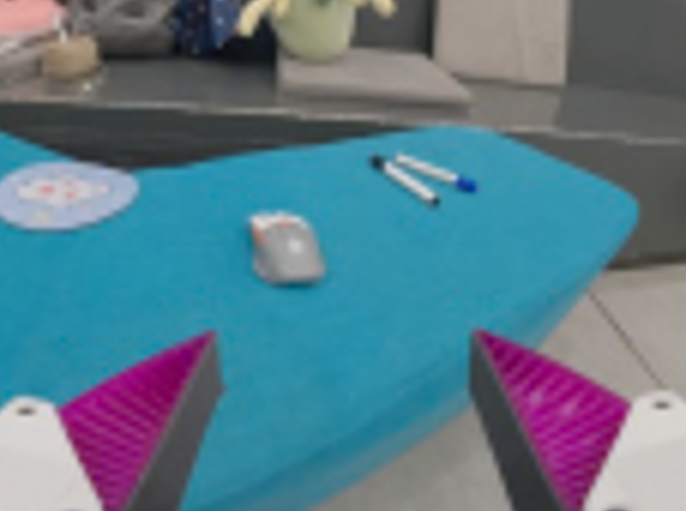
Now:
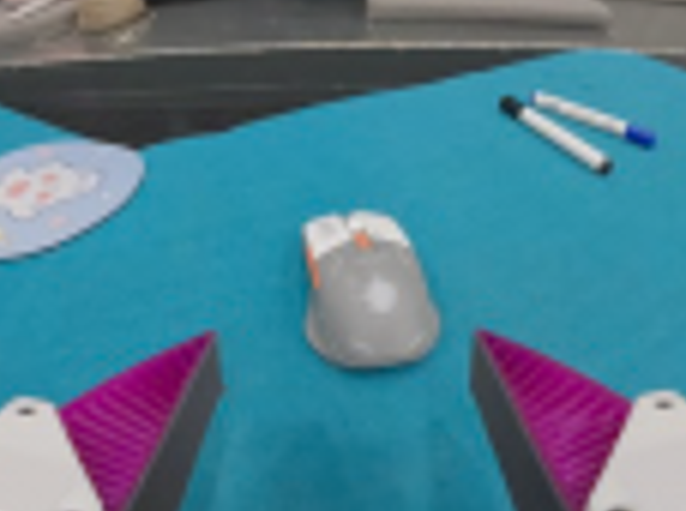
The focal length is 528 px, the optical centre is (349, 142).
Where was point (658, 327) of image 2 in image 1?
[455, 283]
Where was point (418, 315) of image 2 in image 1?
[315, 258]
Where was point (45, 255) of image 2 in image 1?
[81, 233]
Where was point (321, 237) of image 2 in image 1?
[261, 222]
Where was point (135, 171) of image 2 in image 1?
[132, 188]
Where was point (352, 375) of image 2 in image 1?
[279, 289]
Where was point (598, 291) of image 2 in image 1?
[419, 263]
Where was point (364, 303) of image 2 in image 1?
[287, 250]
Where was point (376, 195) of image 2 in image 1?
[288, 208]
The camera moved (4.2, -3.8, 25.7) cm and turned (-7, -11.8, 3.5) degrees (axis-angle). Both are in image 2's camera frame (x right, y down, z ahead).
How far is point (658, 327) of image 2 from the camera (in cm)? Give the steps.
Same point in image 1: (455, 283)
Lens distortion: too large to triangulate
Depth by eye ~ 26.6 cm
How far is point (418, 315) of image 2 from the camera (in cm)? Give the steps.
Same point in image 1: (315, 258)
Lens distortion: too large to triangulate
Depth by eye ~ 25.7 cm
